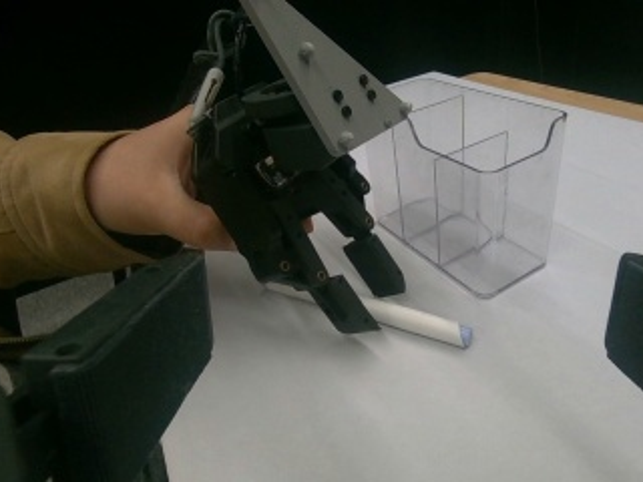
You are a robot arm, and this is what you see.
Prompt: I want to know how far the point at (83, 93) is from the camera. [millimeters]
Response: 820 mm.

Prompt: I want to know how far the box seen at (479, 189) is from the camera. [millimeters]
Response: 220 mm.

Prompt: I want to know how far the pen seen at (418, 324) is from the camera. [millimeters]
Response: 240 mm.

